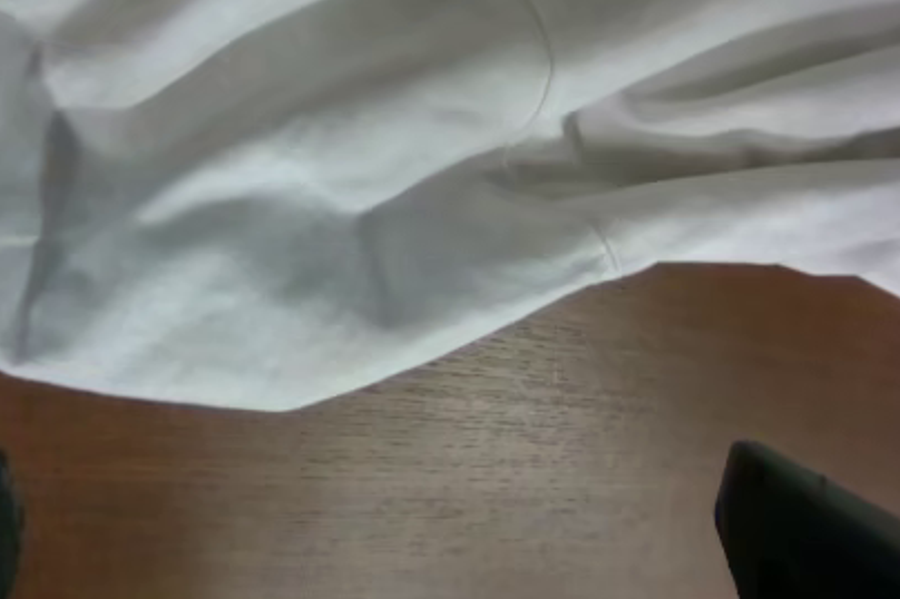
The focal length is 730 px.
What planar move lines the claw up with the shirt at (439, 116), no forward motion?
Right: 17 mm, up: 18 mm
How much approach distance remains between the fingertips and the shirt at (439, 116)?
102 mm
